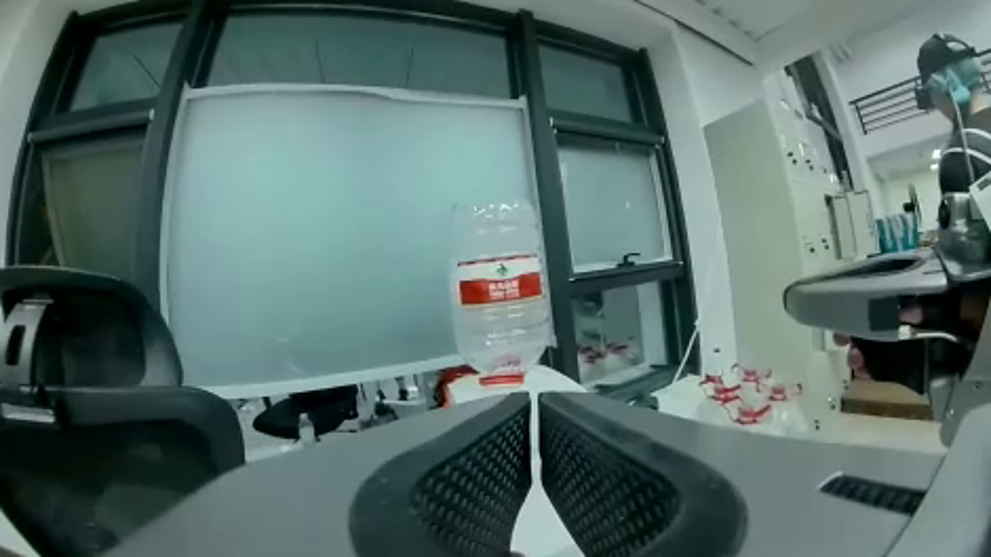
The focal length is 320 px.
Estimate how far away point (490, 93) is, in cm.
155.8
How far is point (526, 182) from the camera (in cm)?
150.0
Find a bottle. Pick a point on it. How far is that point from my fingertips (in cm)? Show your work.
Where the fingertips would meet: pixel (548, 386), depth ≈ 11.0 cm
Bottle: pixel (498, 306), depth ≈ 68.9 cm
Forward = object depth - fingertip depth = 68.9 - 11.0 = 57.9 cm
Right of the fingertips ≈ -6.9 cm
Down from the fingertips ≈ 9.5 cm
Distance = √(forward² + right² + down²) = √(57.9² + (-6.9)² + 9.5²) = 59.1 cm
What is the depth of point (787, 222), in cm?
125.8
